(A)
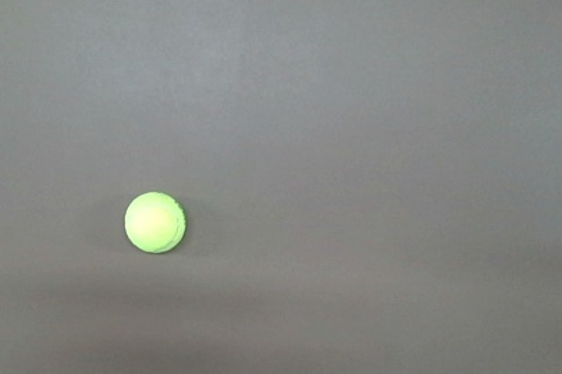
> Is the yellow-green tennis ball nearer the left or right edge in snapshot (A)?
Left.
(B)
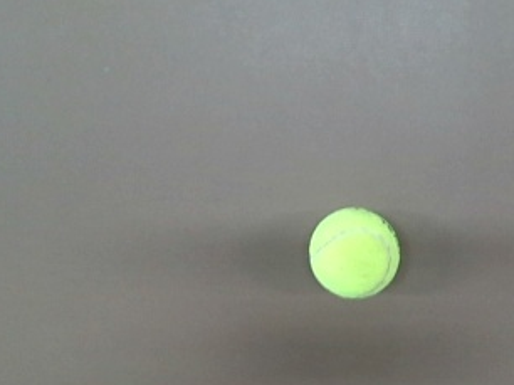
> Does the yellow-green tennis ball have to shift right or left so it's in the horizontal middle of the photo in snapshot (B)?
Left.
